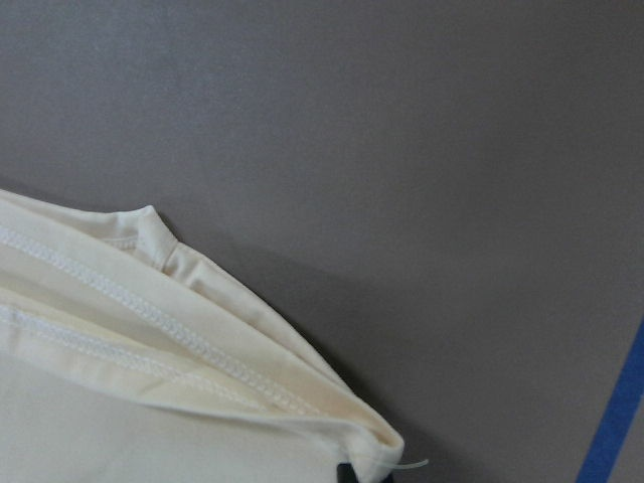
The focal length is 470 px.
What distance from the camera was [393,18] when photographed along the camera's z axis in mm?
192

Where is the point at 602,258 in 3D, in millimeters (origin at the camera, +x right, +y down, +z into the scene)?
(106, 7, 177)

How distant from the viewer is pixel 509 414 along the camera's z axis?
18.0 centimetres

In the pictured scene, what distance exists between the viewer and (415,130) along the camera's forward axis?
189 millimetres

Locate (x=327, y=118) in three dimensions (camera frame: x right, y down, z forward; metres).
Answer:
(0.002, -0.051, 0.194)

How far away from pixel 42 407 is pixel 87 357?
3.4 cm

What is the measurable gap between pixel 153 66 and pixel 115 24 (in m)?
0.028

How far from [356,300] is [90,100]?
15.0cm

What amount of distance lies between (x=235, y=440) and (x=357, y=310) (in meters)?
0.073

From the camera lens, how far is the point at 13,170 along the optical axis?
0.704ft

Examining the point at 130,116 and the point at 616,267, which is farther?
the point at 130,116

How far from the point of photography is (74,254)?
0.207 metres

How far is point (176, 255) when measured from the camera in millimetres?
202

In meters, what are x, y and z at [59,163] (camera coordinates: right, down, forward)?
(-0.120, -0.035, 0.211)

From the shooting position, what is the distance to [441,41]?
0.620ft

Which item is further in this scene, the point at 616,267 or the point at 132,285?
the point at 132,285

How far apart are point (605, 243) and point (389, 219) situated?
3.22 inches

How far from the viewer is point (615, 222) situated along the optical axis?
17.6cm

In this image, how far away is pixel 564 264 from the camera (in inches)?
7.05

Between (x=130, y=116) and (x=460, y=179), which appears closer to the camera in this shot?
(x=460, y=179)

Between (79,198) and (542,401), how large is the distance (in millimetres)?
212
